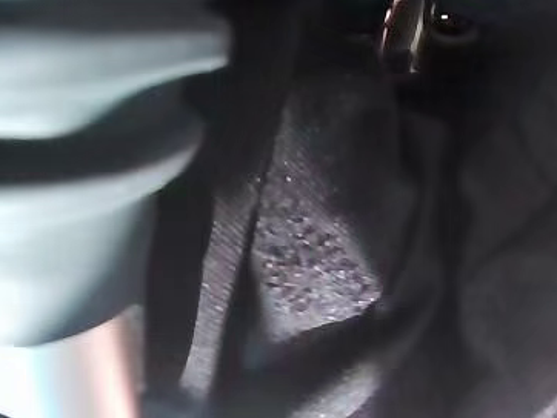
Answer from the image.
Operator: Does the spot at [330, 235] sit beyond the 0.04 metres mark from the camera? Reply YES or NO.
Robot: YES
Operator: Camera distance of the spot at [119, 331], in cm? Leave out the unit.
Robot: 7.3
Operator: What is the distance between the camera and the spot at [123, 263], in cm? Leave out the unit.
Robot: 6.6
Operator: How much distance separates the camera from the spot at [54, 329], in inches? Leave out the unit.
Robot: 2.6
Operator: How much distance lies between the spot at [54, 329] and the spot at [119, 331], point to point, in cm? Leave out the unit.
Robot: 0.9
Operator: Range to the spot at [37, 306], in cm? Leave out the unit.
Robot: 6.3
